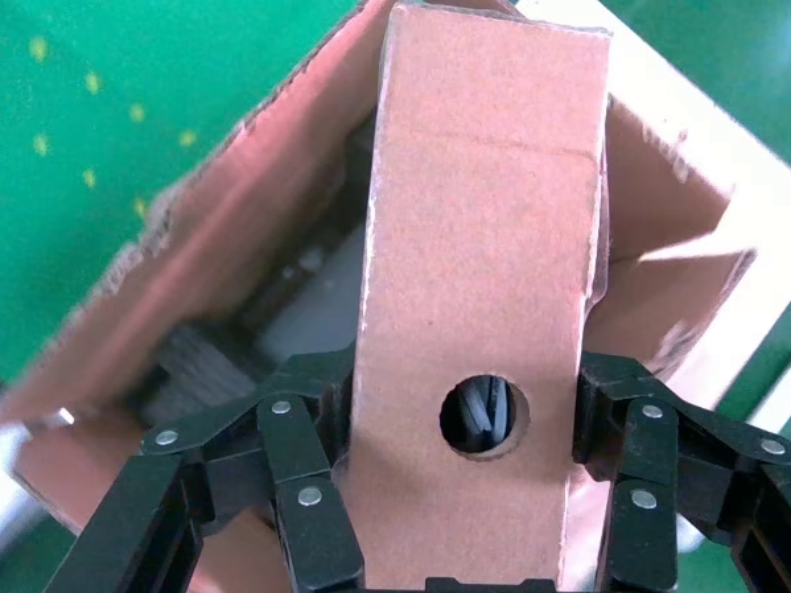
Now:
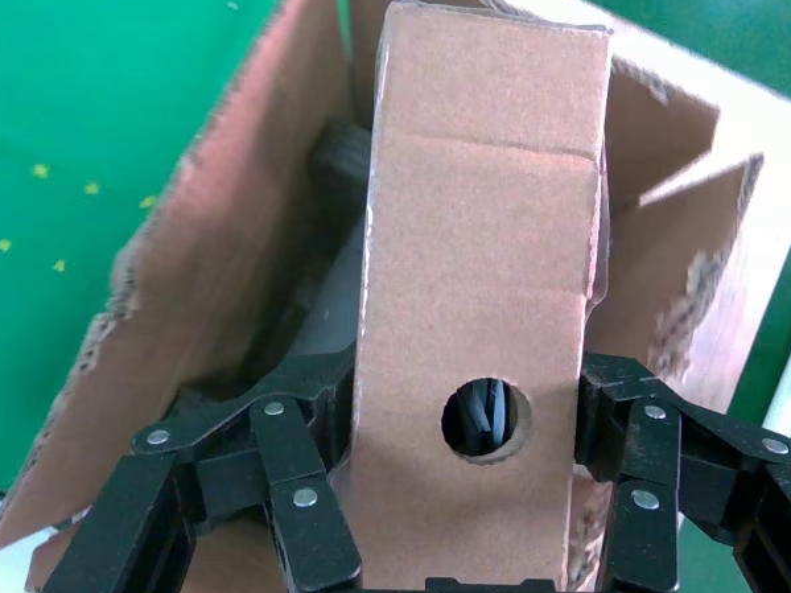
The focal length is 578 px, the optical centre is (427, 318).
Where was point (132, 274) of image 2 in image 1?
[169, 216]
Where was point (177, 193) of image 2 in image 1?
[226, 152]
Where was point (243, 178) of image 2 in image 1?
[286, 148]
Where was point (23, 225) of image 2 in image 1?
[63, 130]
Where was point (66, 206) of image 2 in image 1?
[109, 123]
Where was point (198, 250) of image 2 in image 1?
[230, 204]
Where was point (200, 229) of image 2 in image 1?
[236, 186]
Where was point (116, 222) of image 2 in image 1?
[153, 150]
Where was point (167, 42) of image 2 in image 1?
out of view
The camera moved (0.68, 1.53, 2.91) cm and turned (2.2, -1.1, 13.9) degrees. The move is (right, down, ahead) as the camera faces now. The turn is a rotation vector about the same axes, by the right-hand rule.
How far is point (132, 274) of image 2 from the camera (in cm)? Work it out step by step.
In image 1: (169, 216)
Lens distortion: small
With the camera's turn undone = (169, 216) rotated by (-2.2, 1.1, -13.9) degrees = (169, 302)
Shift in x = 169 - 132 = 37 px
Pixels from centre = 169 - 427 = -258 px
Depth = (focal length × move right - pixels from centre × move ahead) / shift = (578 × 0.68 - (-258) × 2.91) / 37 = (393.04 - (-750.78)) / 37 = 1143.82 / 37 = 30.9 cm
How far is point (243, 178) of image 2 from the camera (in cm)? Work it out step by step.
In image 1: (286, 148)
Lens distortion: small
With the camera's turn undone = (286, 148) rotated by (-2.2, 1.1, -13.9) degrees = (265, 209)
Shift in y = 209 - 178 = 31 px
Pixels from centre = 209 - 318 = -109 px
Depth = (focal length × move down - pixels from centre × move ahead) / shift = (578 × 1.53 - (-109) × 2.91) / 31 = (884.34 - (-317.19)) / 31 = 1201.53 / 31 = 38.8 cm
